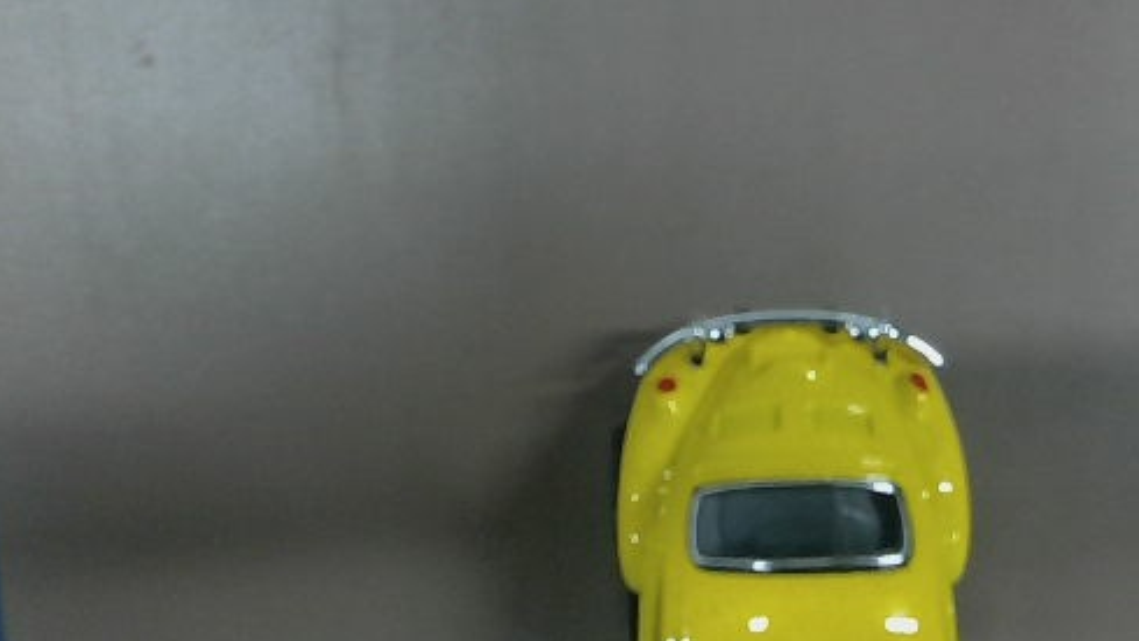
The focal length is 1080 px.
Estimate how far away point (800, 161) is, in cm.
16.7
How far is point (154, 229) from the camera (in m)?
0.168
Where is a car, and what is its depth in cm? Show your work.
Position in the image: (795, 516)
Endpoints: (637, 610), (953, 610)
Apparent size = 953 - 637 = 316 px
True size: about 4.2 cm
Depth = focal length * true size / apparent size = 1080 * 4.2 / 316 = 14.4 cm
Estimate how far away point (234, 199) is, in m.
0.168
